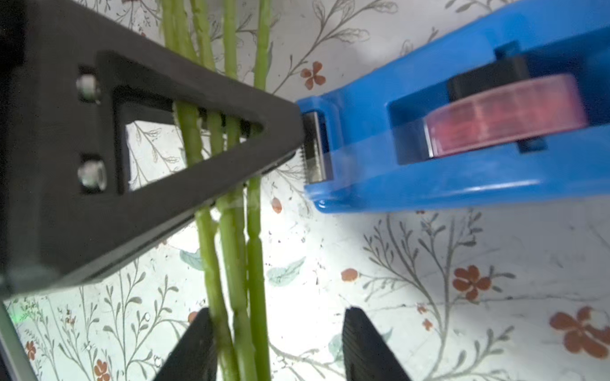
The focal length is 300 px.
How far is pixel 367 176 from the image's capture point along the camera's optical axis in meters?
0.11

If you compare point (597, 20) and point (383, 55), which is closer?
point (597, 20)

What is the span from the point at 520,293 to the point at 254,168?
115 millimetres

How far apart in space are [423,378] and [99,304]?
0.715ft

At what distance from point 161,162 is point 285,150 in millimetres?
140

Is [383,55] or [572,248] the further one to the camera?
[383,55]

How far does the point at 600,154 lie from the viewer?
80 mm

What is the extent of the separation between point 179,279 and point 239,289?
11.3cm

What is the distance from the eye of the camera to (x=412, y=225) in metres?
0.14

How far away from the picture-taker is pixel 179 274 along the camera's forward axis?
0.19 meters

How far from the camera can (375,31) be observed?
147 mm

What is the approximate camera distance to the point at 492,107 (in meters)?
0.09

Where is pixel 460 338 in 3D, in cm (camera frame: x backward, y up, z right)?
(-13.7, -5.6, 6.3)

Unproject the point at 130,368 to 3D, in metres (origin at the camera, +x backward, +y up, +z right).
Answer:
(-0.208, -0.111, -0.119)

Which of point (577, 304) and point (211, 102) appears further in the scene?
point (577, 304)

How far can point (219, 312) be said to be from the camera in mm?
95

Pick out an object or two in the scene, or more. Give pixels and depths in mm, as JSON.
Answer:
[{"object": "blue dispenser", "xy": [506, 101], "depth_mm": 84}]

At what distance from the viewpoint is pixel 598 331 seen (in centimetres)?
12.1
